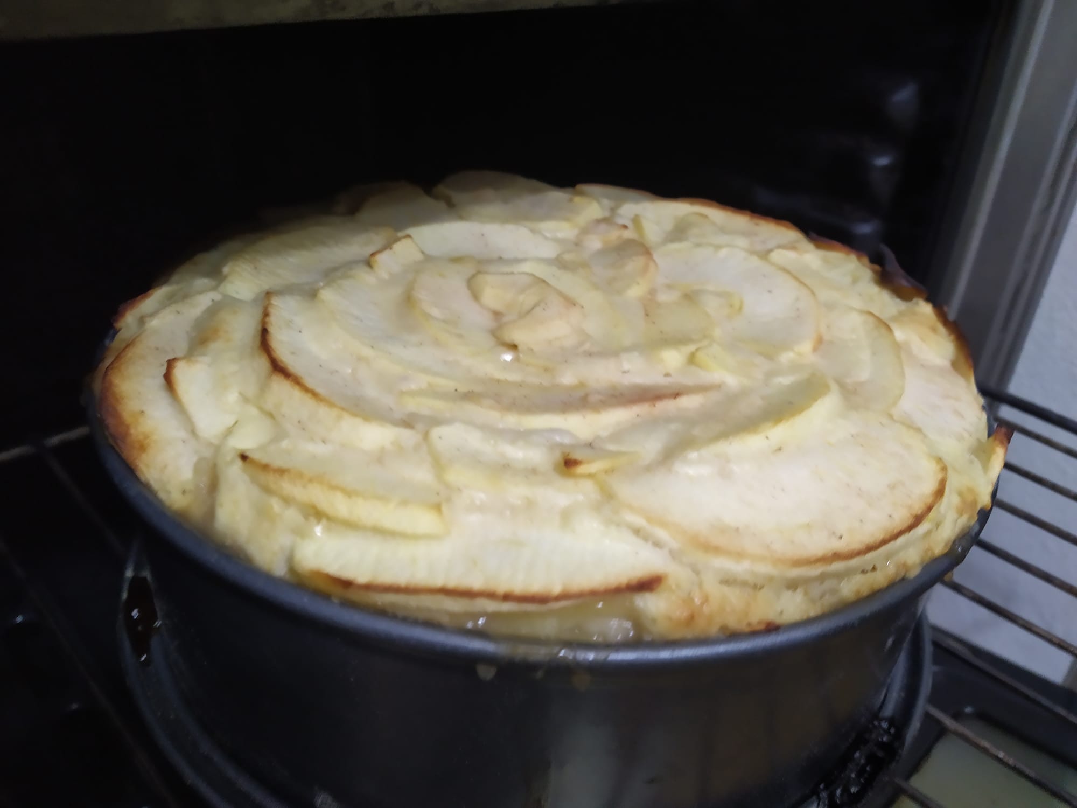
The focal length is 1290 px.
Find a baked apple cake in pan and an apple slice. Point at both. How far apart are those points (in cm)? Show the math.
Baked apple cake in pan: at (556, 410), depth ≈ 32.9 cm
Apple slice: at (485, 563), depth ≈ 29.5 cm
Gap across the image ≈ 3.8 cm
Depth gap = 32.9 - 29.5 = 3.4 cm
Straight-line distance = sqrt(gap across the image^2 + depth gap^2) = sqrt(3.8^2 + 3.4^2) = 5.1 cm
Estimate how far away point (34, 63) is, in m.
0.41
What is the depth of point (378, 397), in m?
0.33
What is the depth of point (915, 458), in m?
0.34
